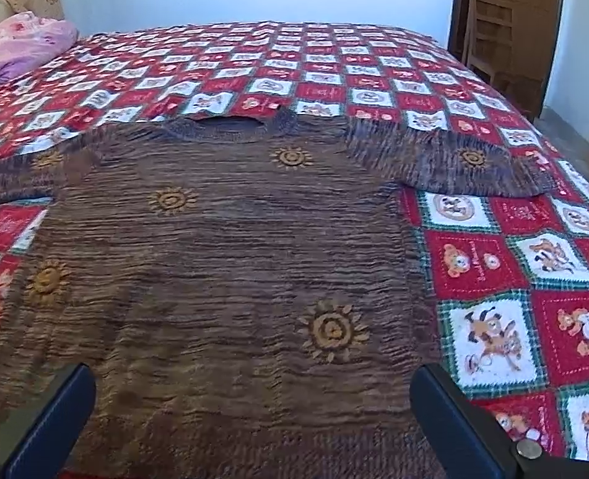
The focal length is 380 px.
the spot at pixel (x=187, y=10)/the spot at pixel (x=142, y=333) farther from lens: The spot at pixel (x=187, y=10)
distance from camera to the spot at pixel (x=455, y=359): 27.5 cm
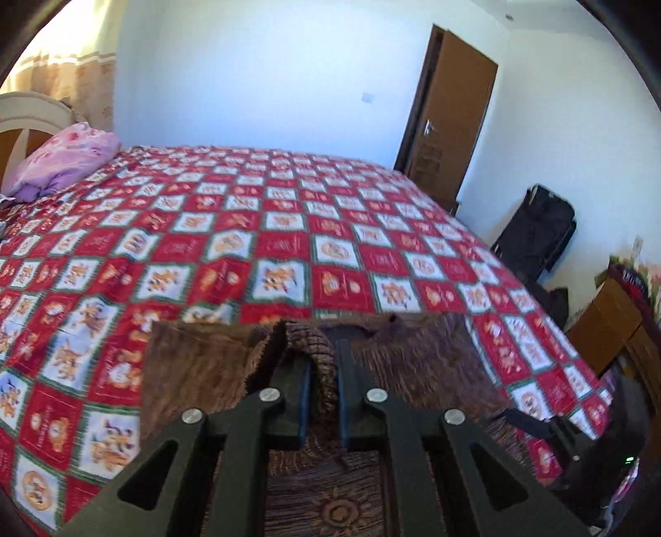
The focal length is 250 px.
the spot at pixel (x=473, y=365)/the spot at pixel (x=334, y=65) farther from lens: The spot at pixel (x=334, y=65)
distance from camera to the spot at pixel (x=403, y=248): 53.9 cm
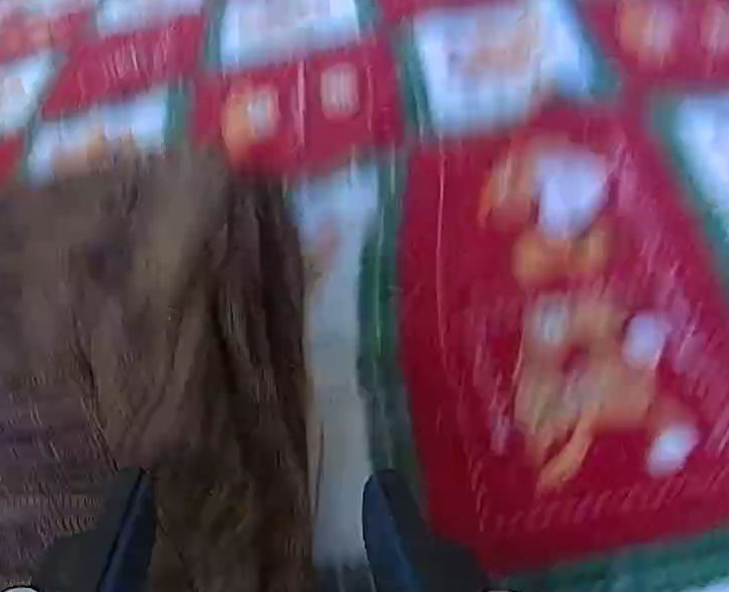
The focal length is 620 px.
the spot at pixel (x=273, y=202)/the spot at pixel (x=630, y=280) farther from lens: The spot at pixel (x=273, y=202)
distance from camera to the spot at pixel (x=269, y=385): 15.0 cm
